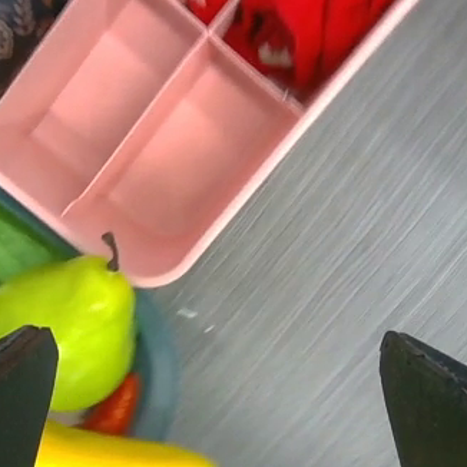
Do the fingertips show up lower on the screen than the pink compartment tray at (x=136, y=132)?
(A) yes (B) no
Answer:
(A)
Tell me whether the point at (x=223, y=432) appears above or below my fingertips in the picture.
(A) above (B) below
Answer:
(B)
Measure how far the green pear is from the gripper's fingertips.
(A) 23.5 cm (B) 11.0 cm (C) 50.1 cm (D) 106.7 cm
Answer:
(B)
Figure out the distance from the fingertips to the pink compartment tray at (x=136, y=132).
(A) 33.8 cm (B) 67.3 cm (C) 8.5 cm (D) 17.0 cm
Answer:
(D)
